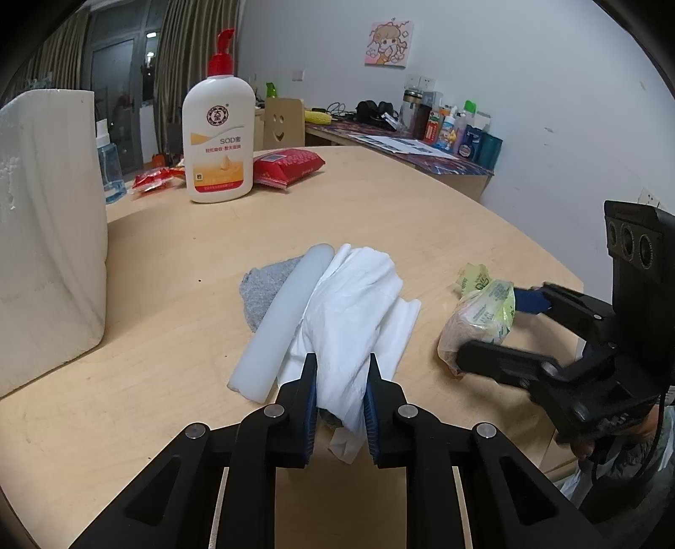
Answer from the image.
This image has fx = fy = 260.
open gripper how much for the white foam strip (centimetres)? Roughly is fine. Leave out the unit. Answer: 2
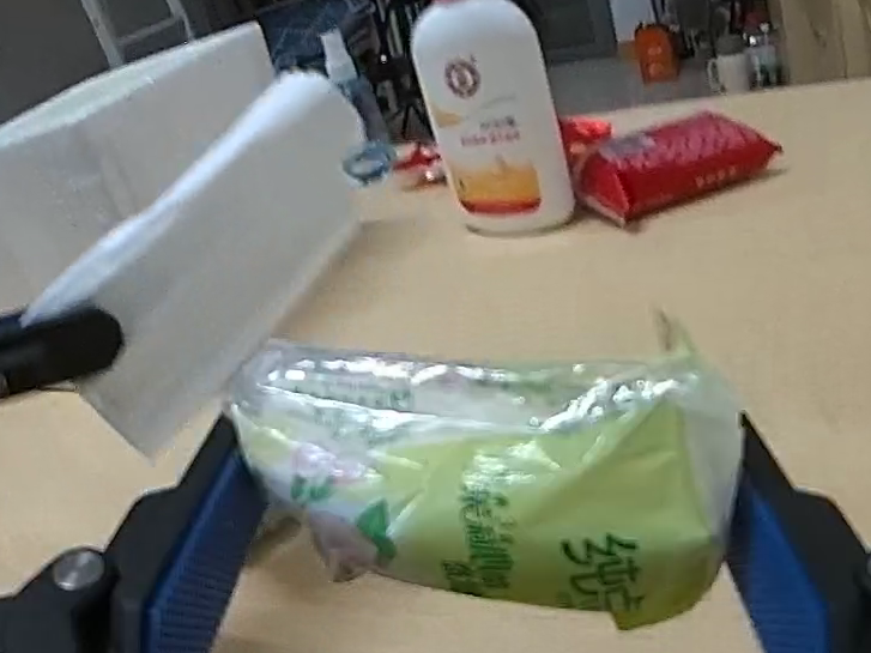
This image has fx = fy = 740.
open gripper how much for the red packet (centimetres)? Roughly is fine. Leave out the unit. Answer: 5
